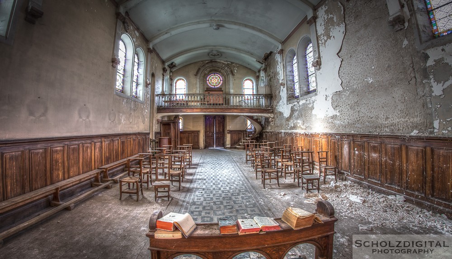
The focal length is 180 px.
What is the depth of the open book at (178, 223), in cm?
159.1
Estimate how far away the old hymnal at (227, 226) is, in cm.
163.3
